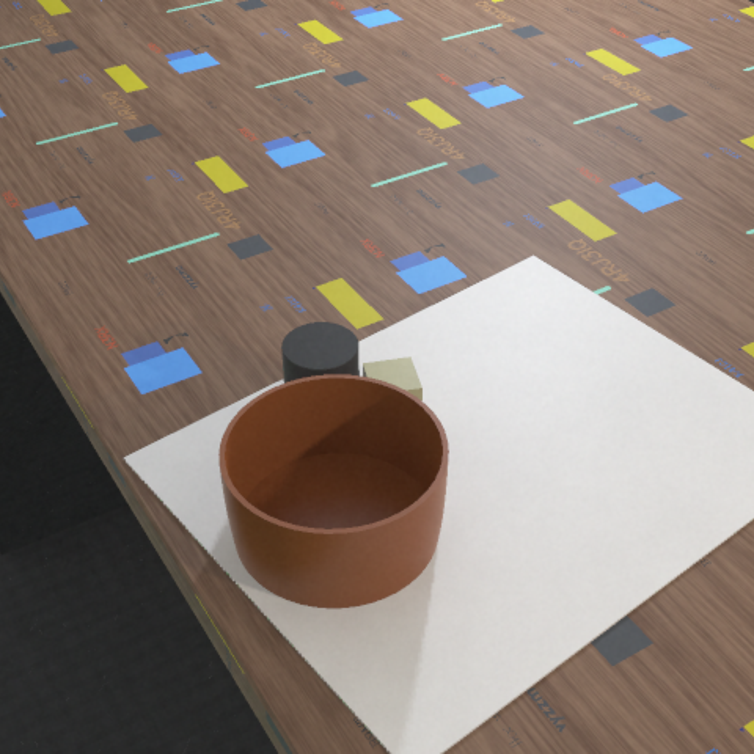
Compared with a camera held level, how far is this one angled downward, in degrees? 40 deg
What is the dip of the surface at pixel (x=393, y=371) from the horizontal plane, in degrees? 0 deg
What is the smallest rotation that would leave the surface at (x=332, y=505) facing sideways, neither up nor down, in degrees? 90 deg
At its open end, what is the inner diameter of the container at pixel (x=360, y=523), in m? 0.118 meters
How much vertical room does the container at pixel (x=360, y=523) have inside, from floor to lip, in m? 0.058 meters
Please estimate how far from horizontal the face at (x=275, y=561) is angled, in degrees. 87 deg
